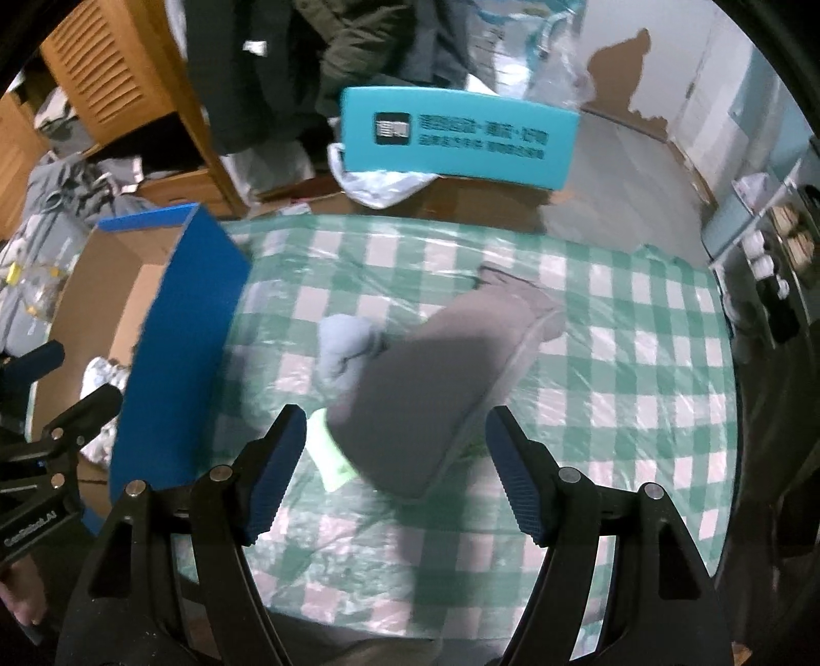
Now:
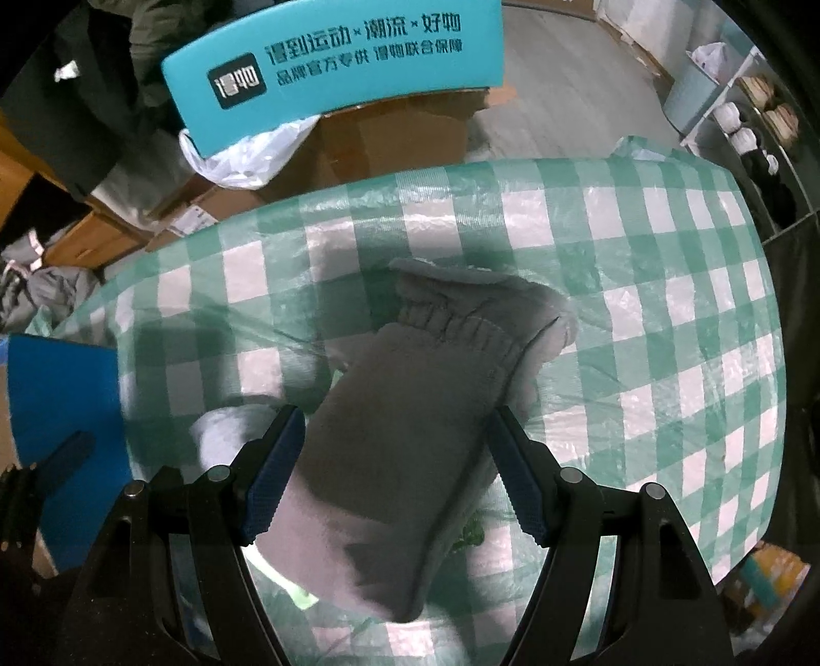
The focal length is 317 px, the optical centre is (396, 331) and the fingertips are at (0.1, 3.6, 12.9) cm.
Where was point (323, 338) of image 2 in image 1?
[420, 302]
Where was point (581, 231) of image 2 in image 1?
[583, 287]
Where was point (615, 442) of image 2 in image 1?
[584, 425]
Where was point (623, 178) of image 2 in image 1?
[620, 263]
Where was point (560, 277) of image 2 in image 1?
[564, 310]
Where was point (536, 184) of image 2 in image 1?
[562, 254]
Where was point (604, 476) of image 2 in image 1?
[574, 446]
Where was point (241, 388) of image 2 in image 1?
[356, 315]
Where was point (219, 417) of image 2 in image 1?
[345, 318]
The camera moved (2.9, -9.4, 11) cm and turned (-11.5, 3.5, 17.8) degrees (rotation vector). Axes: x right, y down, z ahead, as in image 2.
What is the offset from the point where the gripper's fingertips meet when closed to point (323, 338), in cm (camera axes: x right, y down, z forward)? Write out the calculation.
Match in image 1: (420, 302)
Lens distortion: small
With the camera's turn undone = (420, 302) rotated by (11.5, -3.5, -17.8) degrees = (381, 234)
Shift in y = 234 - 338 = -104 px
Pixels from centre = 234 - 331 = -97 px
Depth = (focal length * move down - pixels from centre * move ahead) / shift = (317 * (-9.4) - (-97) * 11) / (-104) = (-2979.8 - (-1067)) / (-104) = -1912.8 / (-104) = 18.4 cm
Right of the camera ≈ -4.4 cm
Down from the camera ≈ 0.4 cm
From the fingertips = (right, down, depth) - fingertips = (-4.4, 0.4, 18.4) - (0.1, 3.6, 12.9) = (-4.5, -3.2, 5.5) cm
Would closing now pinch that exact spot? no
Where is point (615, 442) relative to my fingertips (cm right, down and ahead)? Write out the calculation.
Match in image 1: (584, 425)
Lens distortion: too large to triangulate
Depth ≈ 16.4 cm
Right of the camera ≈ 14.6 cm
Down from the camera ≈ 7.4 cm
From the fingertips = (right, down, depth) - fingertips = (14.6, 7.4, 16.4) - (0.1, 3.6, 12.9) = (14.5, 3.8, 3.5) cm
Would closing now pinch that exact spot? no
